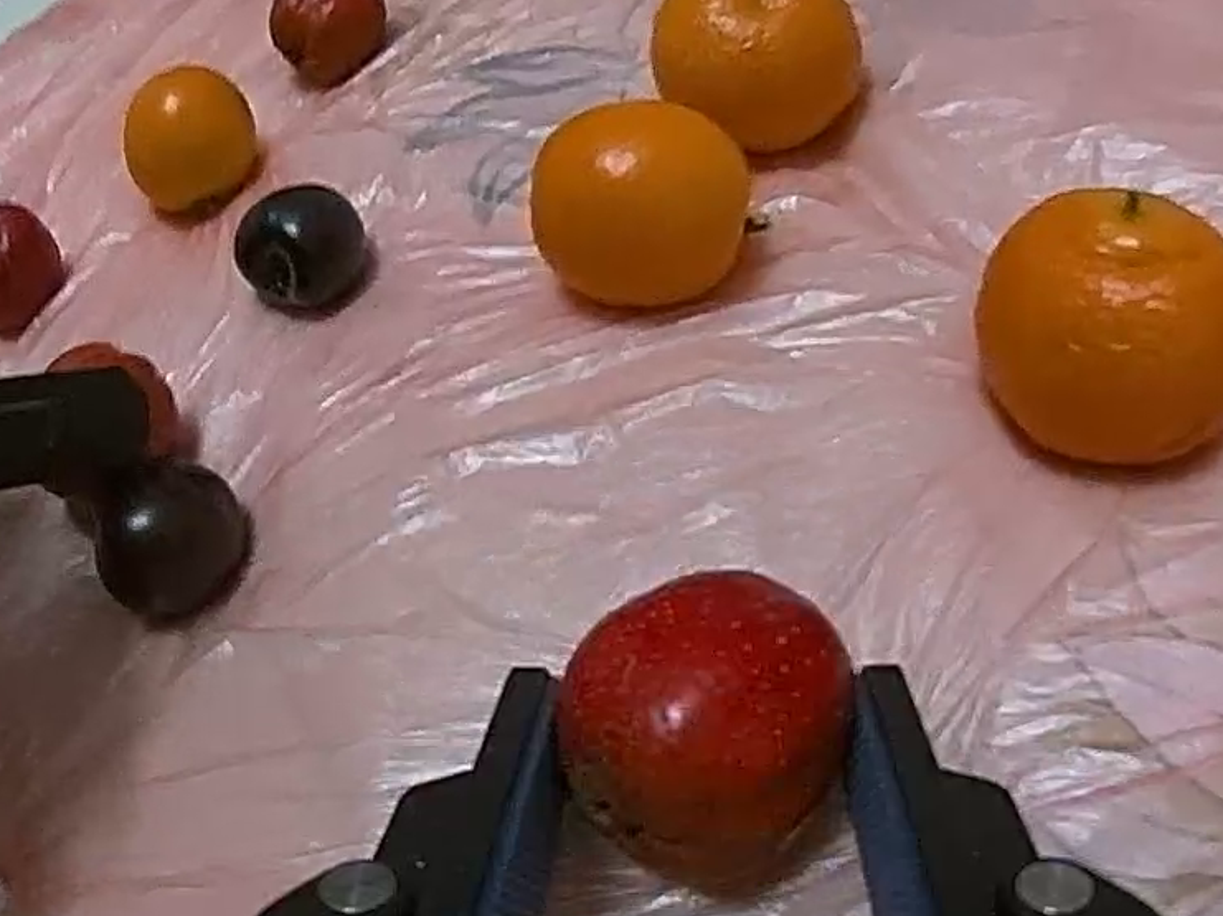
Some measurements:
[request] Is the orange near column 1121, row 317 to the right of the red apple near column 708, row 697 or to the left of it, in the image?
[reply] Right.
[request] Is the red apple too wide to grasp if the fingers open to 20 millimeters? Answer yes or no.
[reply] Yes.
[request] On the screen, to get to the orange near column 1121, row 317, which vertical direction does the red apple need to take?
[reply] Up.
